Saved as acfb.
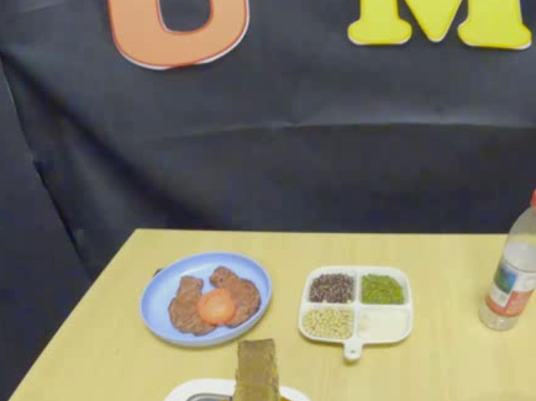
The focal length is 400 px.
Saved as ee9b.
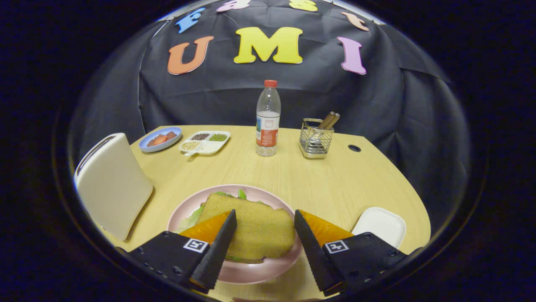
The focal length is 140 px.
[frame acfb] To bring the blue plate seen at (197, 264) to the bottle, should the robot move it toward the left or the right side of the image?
right
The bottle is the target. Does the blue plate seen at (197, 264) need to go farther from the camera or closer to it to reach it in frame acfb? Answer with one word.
closer
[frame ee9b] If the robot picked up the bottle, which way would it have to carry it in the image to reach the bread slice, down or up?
down
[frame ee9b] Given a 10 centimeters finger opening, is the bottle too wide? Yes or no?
no
